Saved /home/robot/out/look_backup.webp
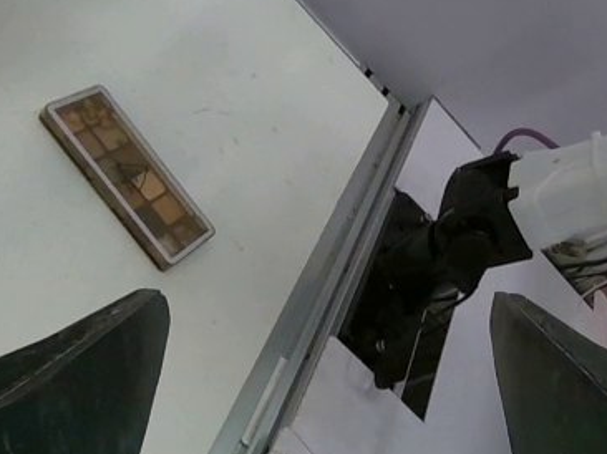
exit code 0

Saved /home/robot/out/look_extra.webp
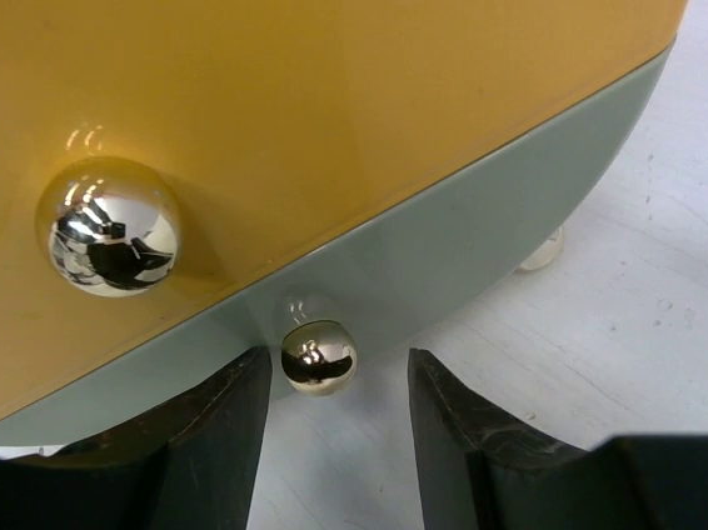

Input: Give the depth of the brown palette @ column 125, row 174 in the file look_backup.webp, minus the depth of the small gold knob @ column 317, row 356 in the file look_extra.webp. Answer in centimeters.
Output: 30.4 cm
